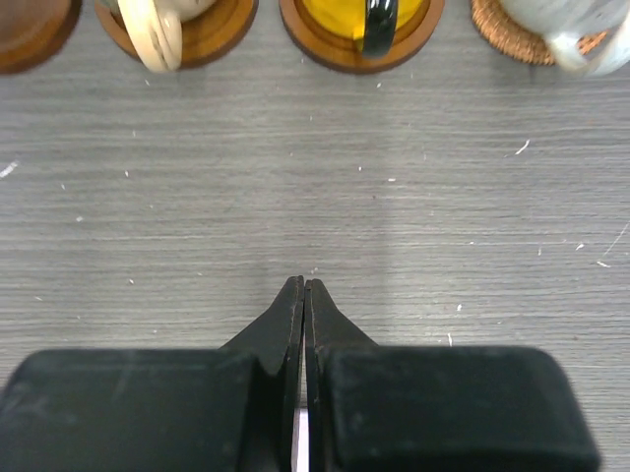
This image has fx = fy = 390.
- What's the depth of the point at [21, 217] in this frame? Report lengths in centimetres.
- Approximately 25.0 centimetres.
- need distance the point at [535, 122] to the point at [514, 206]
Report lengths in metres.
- The distance is about 0.058 metres.
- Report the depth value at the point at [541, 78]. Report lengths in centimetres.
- 25.3 centimetres from the camera.
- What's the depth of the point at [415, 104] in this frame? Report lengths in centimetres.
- It's 25.3 centimetres away.
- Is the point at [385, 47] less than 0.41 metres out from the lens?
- yep
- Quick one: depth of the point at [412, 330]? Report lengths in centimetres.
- Somewhere near 24.0 centimetres.
